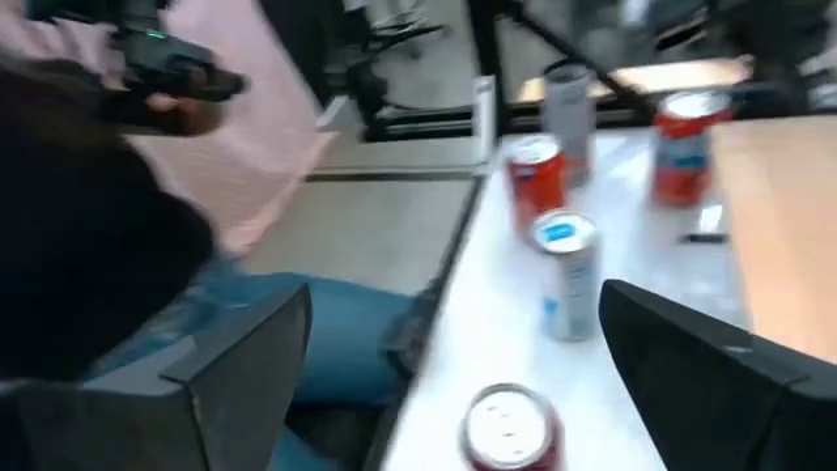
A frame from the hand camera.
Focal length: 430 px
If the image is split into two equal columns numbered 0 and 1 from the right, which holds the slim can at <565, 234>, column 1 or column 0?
column 0
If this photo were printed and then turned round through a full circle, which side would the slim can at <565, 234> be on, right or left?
right
